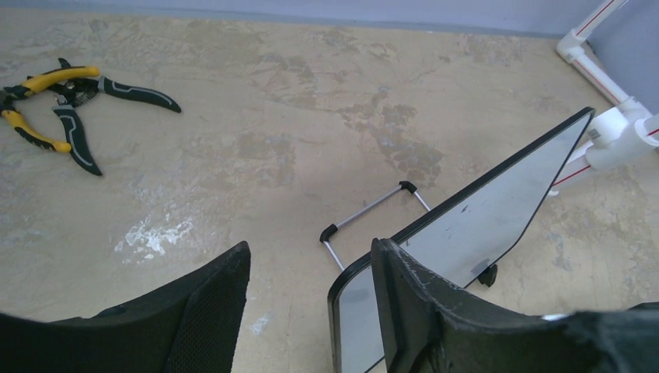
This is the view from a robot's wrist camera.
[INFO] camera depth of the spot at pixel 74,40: 441 mm
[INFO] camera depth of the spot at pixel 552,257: 472 mm
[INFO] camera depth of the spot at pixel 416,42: 604 mm
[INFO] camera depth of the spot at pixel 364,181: 453 mm
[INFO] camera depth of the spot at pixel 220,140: 428 mm
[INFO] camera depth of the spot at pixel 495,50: 652 mm
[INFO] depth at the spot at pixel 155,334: 61 mm
